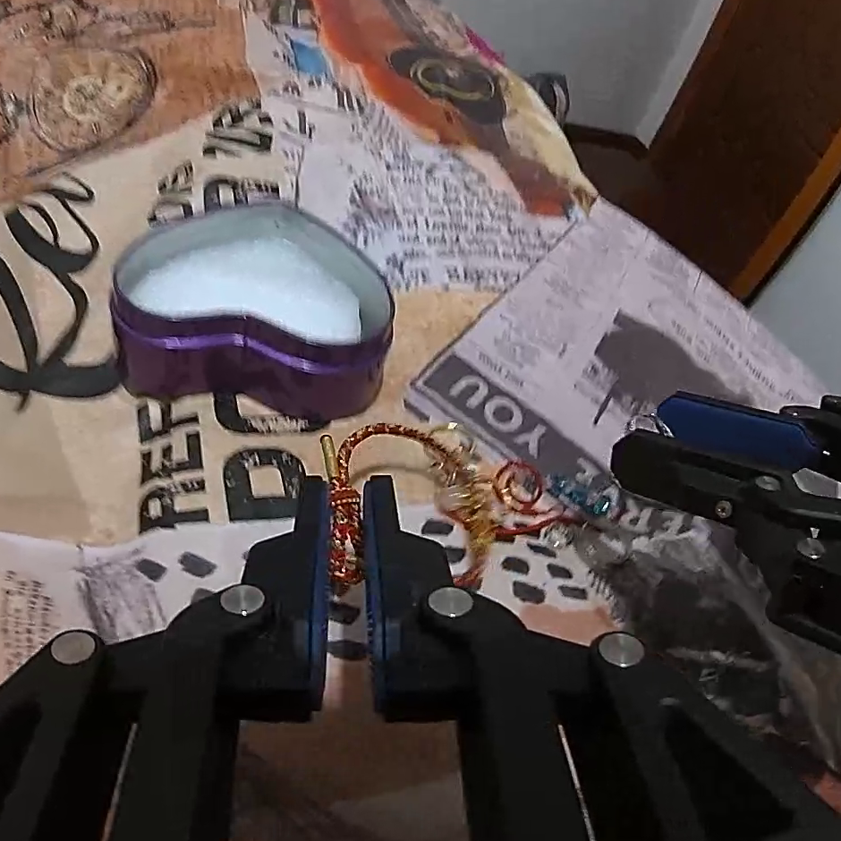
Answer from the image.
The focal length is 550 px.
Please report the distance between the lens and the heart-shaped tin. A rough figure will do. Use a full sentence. The distance from the camera to the heart-shaped tin comes out to 17cm.
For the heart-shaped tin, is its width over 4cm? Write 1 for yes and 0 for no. 1
